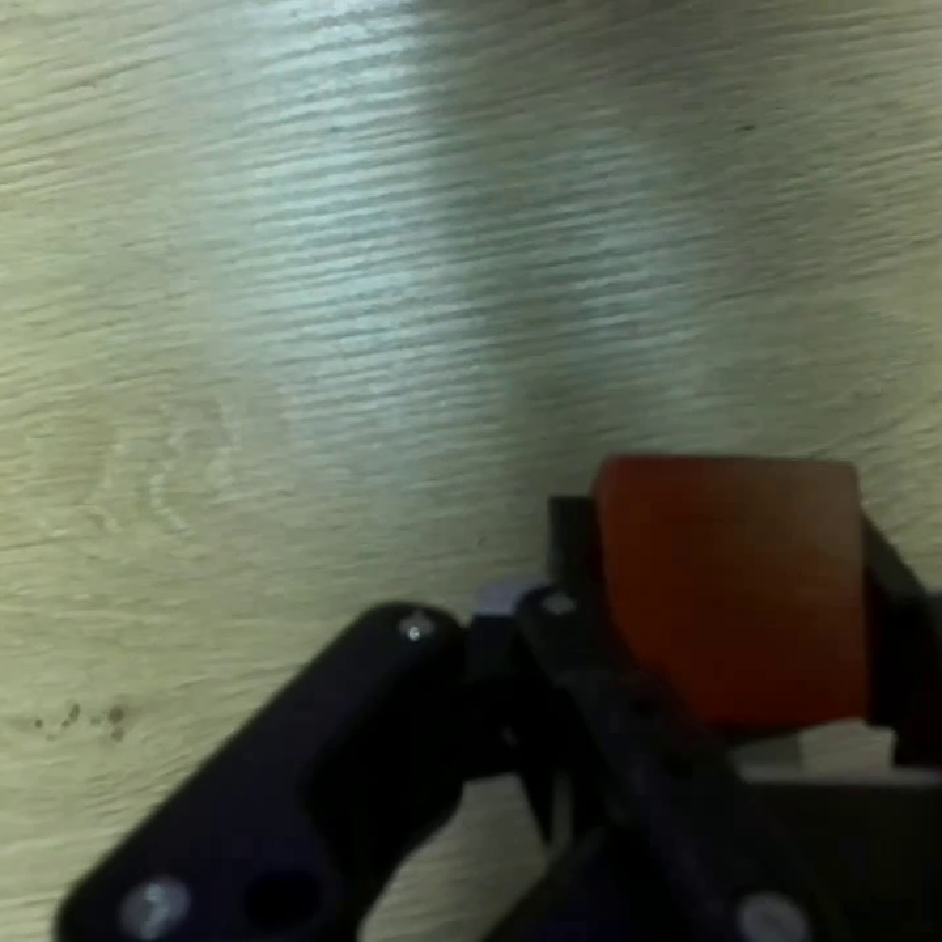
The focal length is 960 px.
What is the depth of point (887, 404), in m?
0.249
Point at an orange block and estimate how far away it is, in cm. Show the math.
Location: (738, 588)
Edges: (726, 457), (740, 735)
Apparent span = sqrt((740 - 726)**2 + (735 - 457)**2) = 278 px
True span ~ 4.2 cm
Depth = focal length * true span / apparent span = 960 * 4.2 / 278 = 14.5 cm
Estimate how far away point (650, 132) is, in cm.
25.8
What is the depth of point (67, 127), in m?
0.257
